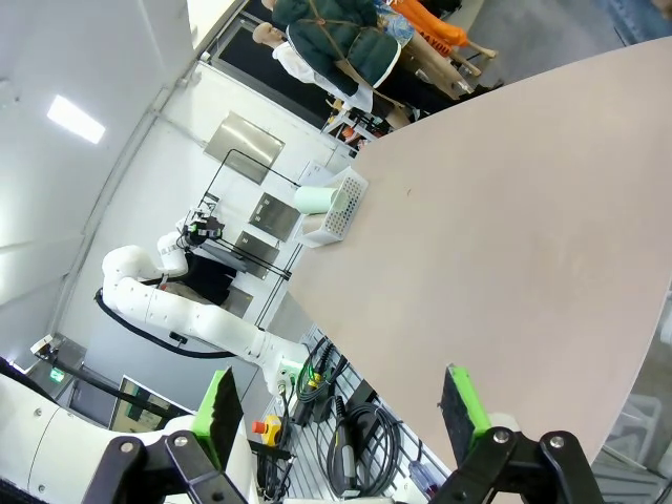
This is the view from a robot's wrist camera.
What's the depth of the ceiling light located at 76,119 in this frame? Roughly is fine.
2.4m

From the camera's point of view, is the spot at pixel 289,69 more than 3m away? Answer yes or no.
no

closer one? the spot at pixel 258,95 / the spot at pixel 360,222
the spot at pixel 360,222

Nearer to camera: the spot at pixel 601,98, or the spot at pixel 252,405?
the spot at pixel 601,98

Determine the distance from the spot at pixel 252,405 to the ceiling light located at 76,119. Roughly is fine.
3.2m

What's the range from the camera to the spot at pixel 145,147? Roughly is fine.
4.0m

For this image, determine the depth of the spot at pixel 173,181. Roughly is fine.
4.1m

